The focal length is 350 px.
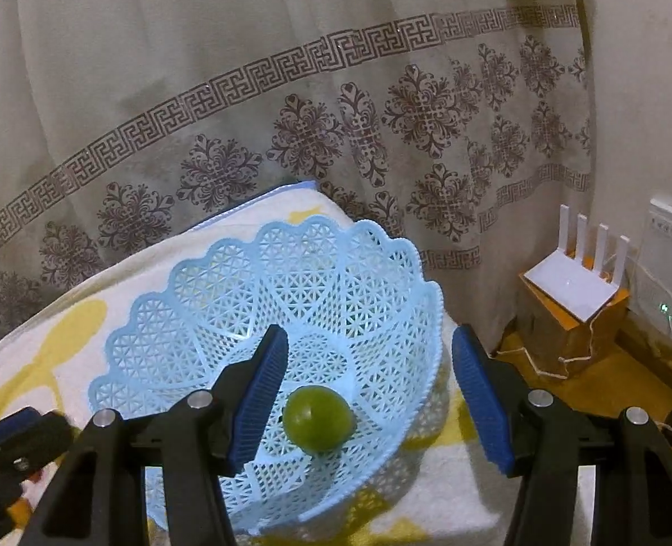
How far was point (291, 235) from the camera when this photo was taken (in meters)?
0.255

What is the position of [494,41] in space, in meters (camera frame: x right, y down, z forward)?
(0.306, -0.453, 0.515)

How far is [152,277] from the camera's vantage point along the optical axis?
1.252ft

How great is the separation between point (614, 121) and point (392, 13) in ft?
1.822

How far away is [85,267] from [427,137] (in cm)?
61.4

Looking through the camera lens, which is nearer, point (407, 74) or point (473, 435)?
point (473, 435)

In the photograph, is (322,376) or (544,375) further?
(544,375)

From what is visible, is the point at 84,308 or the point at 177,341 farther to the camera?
the point at 84,308

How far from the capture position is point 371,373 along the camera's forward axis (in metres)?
0.189

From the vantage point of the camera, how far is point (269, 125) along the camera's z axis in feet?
1.569

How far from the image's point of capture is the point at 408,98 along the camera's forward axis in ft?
1.478

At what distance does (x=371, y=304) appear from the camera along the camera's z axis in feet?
0.709

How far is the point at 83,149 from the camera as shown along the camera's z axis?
1.270 ft

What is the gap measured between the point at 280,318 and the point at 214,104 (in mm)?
354

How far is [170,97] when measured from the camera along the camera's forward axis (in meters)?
0.410

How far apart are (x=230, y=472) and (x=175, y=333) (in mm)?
193

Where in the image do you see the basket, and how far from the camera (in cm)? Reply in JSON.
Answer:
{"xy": [191, 293], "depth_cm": 25.1}

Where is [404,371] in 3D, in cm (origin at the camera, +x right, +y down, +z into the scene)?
(3.3, 4.9, 16.4)
